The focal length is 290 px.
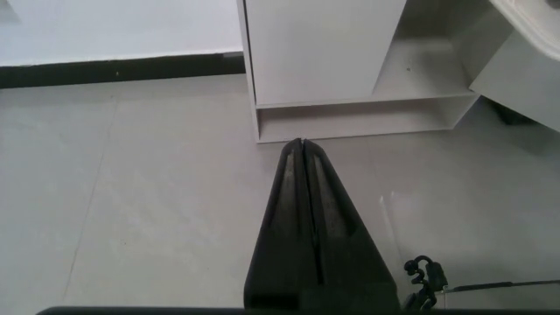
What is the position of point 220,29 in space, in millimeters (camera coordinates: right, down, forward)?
(-131, -296, 637)

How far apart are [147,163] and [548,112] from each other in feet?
2.52

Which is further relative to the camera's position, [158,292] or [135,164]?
[135,164]

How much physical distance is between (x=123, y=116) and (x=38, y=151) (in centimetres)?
18.9

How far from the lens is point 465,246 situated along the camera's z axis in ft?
1.71

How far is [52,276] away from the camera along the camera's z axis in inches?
19.43

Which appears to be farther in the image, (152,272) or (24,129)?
(24,129)

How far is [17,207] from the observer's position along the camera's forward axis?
55.6 centimetres

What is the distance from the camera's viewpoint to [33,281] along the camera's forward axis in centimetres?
49.0

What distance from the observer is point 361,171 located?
597 mm

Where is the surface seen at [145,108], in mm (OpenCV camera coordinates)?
(-316, -126, 675)

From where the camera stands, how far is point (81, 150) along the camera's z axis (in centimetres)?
61.9

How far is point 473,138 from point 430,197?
0.20 meters

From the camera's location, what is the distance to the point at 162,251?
0.51 metres

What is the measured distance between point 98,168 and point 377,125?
0.61 metres

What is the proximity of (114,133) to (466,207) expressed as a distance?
76.8 centimetres

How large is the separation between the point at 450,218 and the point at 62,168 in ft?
2.63

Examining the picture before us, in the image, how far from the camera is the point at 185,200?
56.1 centimetres

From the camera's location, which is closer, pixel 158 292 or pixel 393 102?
pixel 158 292

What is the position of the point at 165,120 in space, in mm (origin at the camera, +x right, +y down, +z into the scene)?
(-261, -94, 658)

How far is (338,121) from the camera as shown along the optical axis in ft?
2.08
